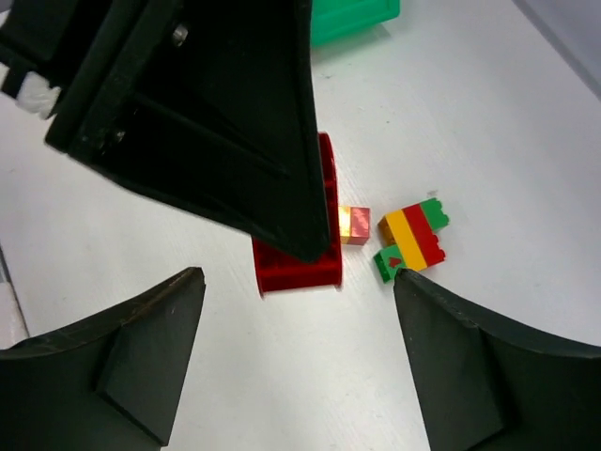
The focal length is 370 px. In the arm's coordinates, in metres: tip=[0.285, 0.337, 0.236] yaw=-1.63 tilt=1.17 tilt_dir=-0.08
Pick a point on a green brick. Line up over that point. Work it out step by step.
Green brick: pixel (437, 218)
Where the gripper would land: (297, 275)
Gap right in the picture ≈ 0.143 m
Gap up in the picture ≈ 0.094 m
Picture right, in the arm's axes = (cos(yaw), sin(yaw)) = (cos(-1.63), sin(-1.63)) = (-0.059, -0.998)
Picture up, in the arm's axes = (-sin(yaw), cos(yaw)) = (0.998, -0.059)
Move = gap right × picture right + gap up × picture up = 0.143 × (-0.059, -0.998) + 0.094 × (0.998, -0.059) = (0.085, -0.148) m
Target = tip + move = (0.285, 0.337) + (0.085, -0.148) = (0.370, 0.189) m
Distance to move = √(0.085² + (-0.148)²) = 0.171 m
Already lined up (within 0.02 m)? 0.171 ≥ 0.02, so no
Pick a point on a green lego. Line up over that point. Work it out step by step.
Green lego: pixel (389, 260)
Where the gripper would land: (297, 275)
Gap right in the picture ≈ 0.091 m
Gap up in the picture ≈ 0.050 m
Picture right, in the arm's axes = (cos(yaw), sin(yaw)) = (cos(-1.63), sin(-1.63)) = (-0.059, -0.998)
Picture up, in the arm's axes = (-sin(yaw), cos(yaw)) = (0.998, -0.059)
Move = gap right × picture right + gap up × picture up = 0.091 × (-0.059, -0.998) + 0.050 × (0.998, -0.059) = (0.045, -0.094) m
Target = tip + move = (0.285, 0.337) + (0.045, -0.094) = (0.330, 0.243) m
Distance to move = √(0.045² + (-0.094)²) = 0.104 m
Already lined up (within 0.02 m)? 0.104 ≥ 0.02, so no
